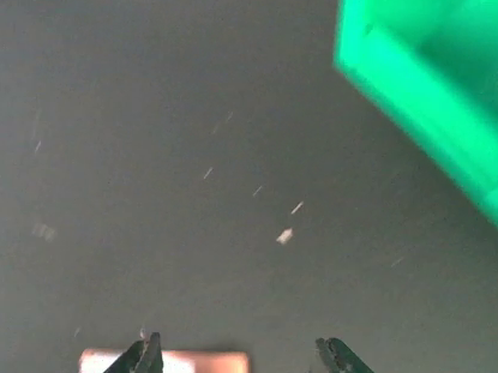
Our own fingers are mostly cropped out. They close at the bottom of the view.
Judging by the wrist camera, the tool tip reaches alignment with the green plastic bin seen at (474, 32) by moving up.
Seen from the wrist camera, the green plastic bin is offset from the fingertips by 11.6 cm right.
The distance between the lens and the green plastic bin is 22.6 cm.
